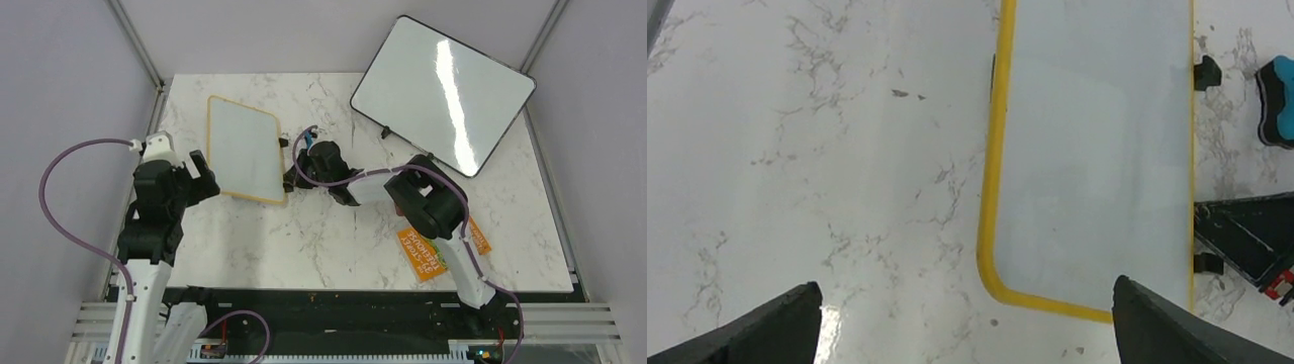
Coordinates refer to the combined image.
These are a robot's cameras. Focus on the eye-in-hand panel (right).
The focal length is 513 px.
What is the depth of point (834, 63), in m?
0.370
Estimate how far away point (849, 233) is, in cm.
34.9
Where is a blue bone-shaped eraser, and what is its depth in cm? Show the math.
Location: (1290, 106)
Edge pixels: (1284, 56), (1288, 149)
Apparent size = sqrt((1288 - 1284)^2 + (149 - 56)^2) = 93 px
Real size ≈ 7.6 cm
Depth = focal length * real size / apparent size = 513 * 7.6 / 93 = 41.9 cm
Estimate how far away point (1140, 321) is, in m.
0.125
